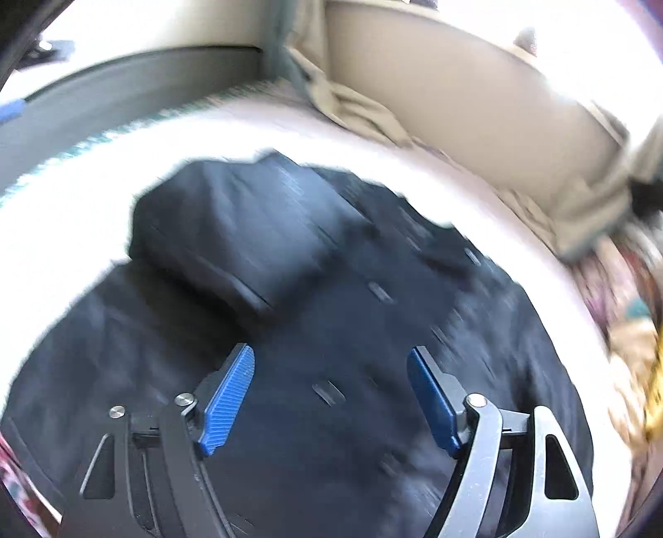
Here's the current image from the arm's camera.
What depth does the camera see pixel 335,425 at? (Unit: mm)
171 mm.
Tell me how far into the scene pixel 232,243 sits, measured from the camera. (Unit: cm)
16.2 cm.
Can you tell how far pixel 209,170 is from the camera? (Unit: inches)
6.8 in.
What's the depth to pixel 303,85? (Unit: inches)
25.4 in.
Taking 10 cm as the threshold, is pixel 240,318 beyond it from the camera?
Yes.
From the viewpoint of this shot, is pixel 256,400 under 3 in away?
No.
